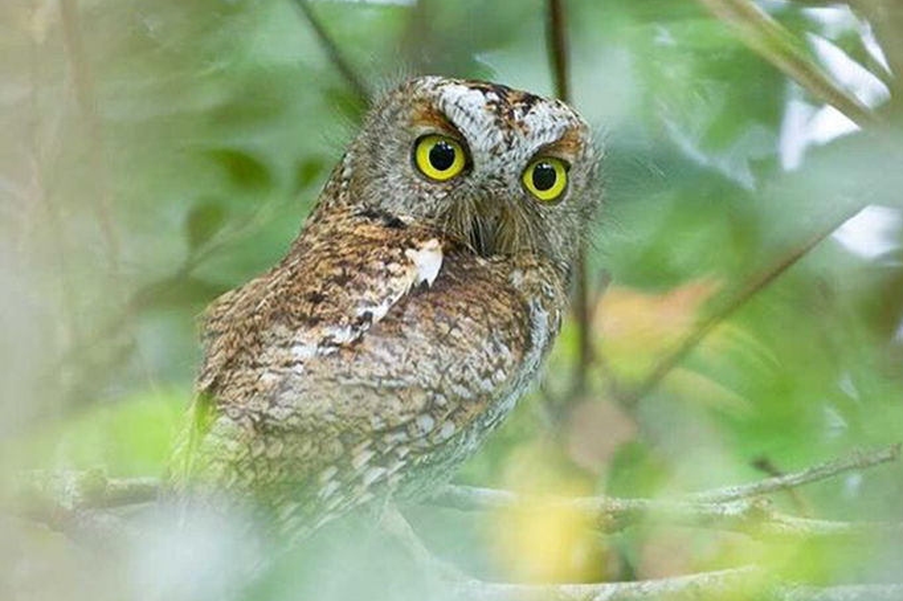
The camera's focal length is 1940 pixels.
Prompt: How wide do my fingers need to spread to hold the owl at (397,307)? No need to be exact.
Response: 8 centimeters

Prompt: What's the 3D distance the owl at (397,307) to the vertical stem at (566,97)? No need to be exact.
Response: 8 centimeters

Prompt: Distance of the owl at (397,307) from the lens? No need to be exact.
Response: 58 centimeters

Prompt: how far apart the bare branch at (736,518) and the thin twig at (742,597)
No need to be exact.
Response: 2 centimeters

